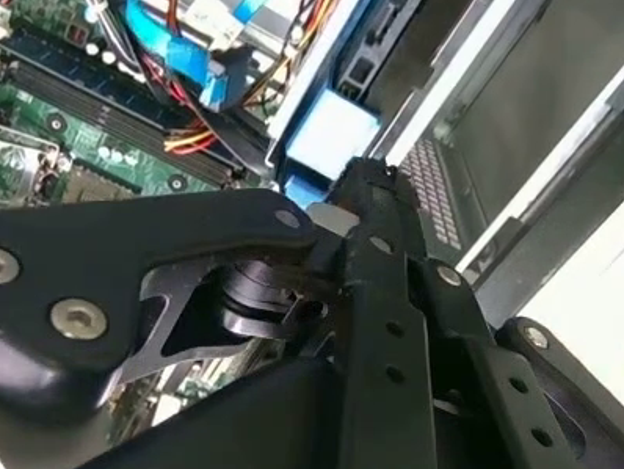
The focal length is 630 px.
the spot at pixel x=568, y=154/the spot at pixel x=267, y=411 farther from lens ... The spot at pixel x=568, y=154
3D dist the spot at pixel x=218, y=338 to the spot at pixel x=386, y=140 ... 11.8 centimetres
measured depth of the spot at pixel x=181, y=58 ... 17.0 centimetres
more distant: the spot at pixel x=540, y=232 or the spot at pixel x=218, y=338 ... The spot at pixel x=540, y=232
